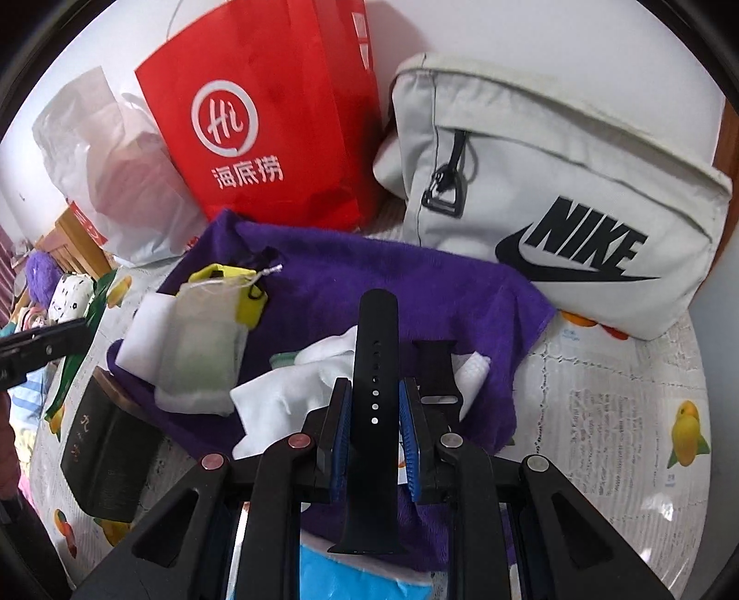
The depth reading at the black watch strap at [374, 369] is 124 mm.
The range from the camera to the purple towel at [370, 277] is 246 mm.
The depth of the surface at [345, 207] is 261 mm.
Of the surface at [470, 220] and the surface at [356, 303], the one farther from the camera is the surface at [356, 303].
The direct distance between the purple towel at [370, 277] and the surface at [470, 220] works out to 99 mm.
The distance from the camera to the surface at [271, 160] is 225 mm.
